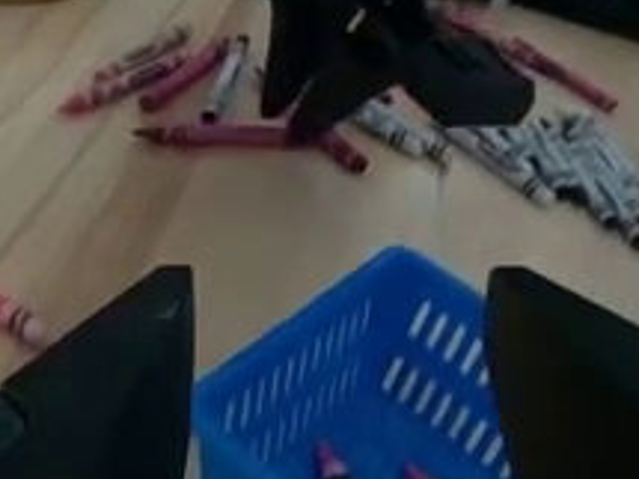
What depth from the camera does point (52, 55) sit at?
1.568 ft

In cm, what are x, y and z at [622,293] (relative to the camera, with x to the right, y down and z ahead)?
(13.7, 2.3, 45.0)

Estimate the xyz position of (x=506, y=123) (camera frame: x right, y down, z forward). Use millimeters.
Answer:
(73, -46, 383)

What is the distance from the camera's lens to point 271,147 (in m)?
0.47

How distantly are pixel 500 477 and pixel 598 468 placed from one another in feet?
0.85

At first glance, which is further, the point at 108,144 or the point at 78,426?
the point at 108,144

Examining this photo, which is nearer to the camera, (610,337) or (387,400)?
(610,337)

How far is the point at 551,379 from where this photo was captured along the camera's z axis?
0.296 ft

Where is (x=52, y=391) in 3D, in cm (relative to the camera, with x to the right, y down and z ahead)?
(-2.0, 1.1, 7.3)

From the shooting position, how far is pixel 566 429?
0.290ft

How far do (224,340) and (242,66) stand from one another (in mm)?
208

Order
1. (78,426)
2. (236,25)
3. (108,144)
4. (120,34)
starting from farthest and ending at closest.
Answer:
(236,25) → (120,34) → (108,144) → (78,426)

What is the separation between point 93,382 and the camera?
7.5 centimetres

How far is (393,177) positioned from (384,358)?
151 millimetres

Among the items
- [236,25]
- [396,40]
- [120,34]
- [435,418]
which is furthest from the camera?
[236,25]

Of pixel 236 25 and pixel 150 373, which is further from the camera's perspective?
pixel 236 25

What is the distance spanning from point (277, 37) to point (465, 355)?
187 mm

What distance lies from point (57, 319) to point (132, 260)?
0.145 feet

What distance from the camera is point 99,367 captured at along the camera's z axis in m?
0.08

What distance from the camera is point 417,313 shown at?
1.089ft

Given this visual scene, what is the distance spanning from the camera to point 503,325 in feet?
0.34

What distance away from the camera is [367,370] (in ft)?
1.12

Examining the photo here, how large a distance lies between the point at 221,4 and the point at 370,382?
0.31 meters
